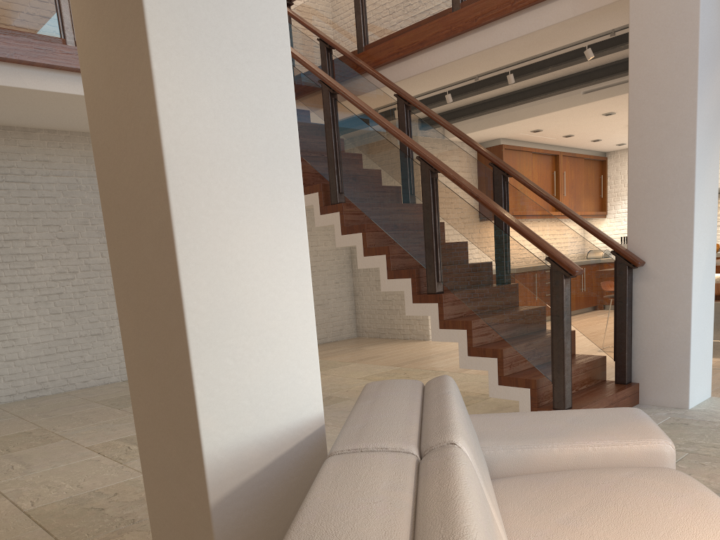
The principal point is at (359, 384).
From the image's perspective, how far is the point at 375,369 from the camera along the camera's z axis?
6.90 meters

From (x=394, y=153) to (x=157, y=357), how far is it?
3.35m

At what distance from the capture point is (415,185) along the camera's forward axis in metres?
4.51

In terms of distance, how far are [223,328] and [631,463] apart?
1516 mm

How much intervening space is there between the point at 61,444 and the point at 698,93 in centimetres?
508

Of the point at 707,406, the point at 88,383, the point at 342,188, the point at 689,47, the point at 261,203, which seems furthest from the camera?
the point at 88,383

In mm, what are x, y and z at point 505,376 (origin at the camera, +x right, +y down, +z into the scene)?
(1000, -53, 4202)

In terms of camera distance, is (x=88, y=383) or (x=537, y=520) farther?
(x=88, y=383)

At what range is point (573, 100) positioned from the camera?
24.0 ft

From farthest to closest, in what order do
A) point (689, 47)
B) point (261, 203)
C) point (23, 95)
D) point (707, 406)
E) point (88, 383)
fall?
point (88, 383), point (23, 95), point (707, 406), point (689, 47), point (261, 203)

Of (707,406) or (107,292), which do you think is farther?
(107,292)

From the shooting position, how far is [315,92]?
5.09 meters

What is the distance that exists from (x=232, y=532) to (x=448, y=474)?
2.71ft

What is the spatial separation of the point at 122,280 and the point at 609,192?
36.8ft

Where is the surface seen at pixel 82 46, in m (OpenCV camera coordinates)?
(-0.80, -0.98, 1.77)

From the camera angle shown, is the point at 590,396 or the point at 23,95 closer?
the point at 590,396

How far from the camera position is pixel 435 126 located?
8199mm

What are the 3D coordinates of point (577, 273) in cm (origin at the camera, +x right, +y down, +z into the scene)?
(131, -67, 370)

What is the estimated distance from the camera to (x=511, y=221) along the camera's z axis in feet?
12.9

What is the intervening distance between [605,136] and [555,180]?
99cm

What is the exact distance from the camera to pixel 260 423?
1.83 m

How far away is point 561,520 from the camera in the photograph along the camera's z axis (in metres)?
1.76

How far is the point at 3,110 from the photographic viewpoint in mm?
5824
